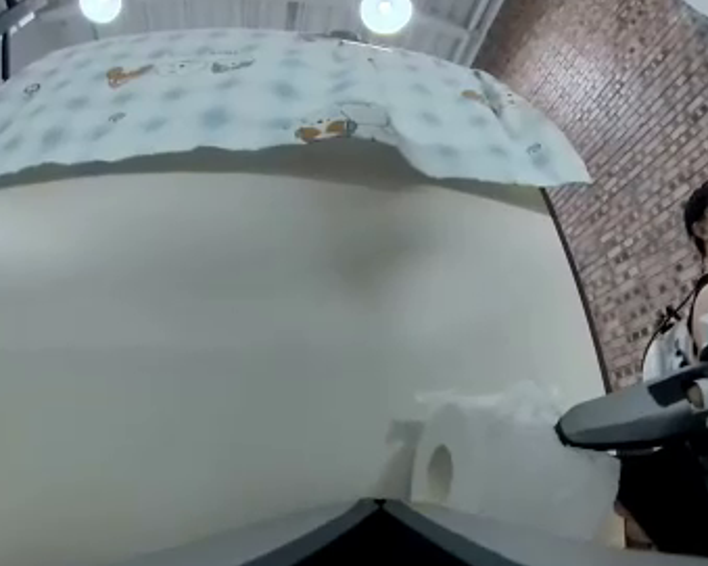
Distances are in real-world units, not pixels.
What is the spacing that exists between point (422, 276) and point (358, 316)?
79 millimetres

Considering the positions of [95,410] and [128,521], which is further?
[95,410]

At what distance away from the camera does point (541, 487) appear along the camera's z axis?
13.2 cm

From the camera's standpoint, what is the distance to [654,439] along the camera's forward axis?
4.51 inches

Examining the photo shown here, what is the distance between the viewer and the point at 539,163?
0.404 metres

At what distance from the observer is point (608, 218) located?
174.5 centimetres

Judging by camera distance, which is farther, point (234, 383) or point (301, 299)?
point (301, 299)

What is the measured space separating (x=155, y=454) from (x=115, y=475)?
0.036 m

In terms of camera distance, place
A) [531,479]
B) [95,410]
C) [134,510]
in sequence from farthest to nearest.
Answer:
[95,410]
[134,510]
[531,479]

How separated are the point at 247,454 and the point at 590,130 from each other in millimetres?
2820

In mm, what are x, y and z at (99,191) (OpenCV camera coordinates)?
(-277, -111, 298)

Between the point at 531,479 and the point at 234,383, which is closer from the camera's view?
the point at 531,479

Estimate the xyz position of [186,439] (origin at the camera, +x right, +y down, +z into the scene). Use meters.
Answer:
(-0.123, 0.108, 0.193)

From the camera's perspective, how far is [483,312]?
0.290m

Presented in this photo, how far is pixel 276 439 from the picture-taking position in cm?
20.4

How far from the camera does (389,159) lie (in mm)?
380

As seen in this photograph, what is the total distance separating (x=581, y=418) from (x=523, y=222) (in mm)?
289

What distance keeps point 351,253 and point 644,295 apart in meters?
2.024

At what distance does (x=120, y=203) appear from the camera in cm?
29.2

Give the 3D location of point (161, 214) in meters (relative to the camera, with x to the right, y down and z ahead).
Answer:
(-0.189, -0.073, 0.292)

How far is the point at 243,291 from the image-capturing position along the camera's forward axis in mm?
261

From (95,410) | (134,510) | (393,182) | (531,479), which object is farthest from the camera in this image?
(393,182)

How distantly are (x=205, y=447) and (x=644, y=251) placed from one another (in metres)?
2.242
